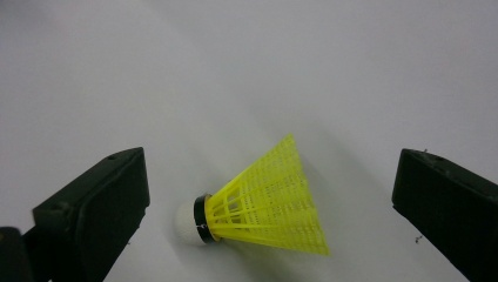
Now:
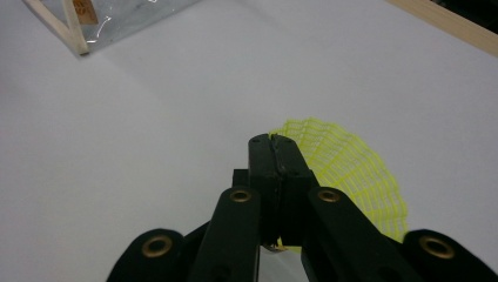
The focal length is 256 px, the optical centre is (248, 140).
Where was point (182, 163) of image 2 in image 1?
[200, 98]
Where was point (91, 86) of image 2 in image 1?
[114, 18]
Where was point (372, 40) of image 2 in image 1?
out of view
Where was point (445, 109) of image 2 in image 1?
out of view
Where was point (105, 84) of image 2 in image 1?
[128, 16]
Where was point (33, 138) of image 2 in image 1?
[56, 63]
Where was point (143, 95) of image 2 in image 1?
[166, 30]
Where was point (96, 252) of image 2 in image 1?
hidden
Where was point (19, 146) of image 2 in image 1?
[43, 70]
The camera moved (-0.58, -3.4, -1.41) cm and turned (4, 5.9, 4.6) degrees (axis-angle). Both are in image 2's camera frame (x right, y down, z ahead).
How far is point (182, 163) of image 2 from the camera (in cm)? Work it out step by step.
In image 1: (200, 98)
Lens distortion: small
With the camera's turn undone = (200, 98) rotated by (-4, -5.9, -4.6) degrees = (170, 120)
Disparity in y = 120 - 163 = -43 px
Pixels from centre = 120 - 140 = -20 px
Depth = (focal length * move down - pixels from centre * move ahead) / disparity = (256 * (-3.4) - (-20) * (-1.41)) / (-43) = (-870.4 - 28.2) / (-43) = -898.6 / (-43) = 20.9 cm
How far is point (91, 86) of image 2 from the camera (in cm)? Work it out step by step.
In image 1: (114, 18)
Lens distortion: small
With the camera's turn undone = (114, 18) rotated by (-4, -5.9, -4.6) degrees = (74, 45)
Disparity in y = 45 - 86 = -41 px
Pixels from centre = 45 - 140 = -95 px
Depth = (focal length * move down - pixels from centre * move ahead) / disparity = (256 * (-3.4) - (-95) * (-1.41)) / (-41) = (-870.4 - 133.95) / (-41) = -1004.35 / (-41) = 24.5 cm
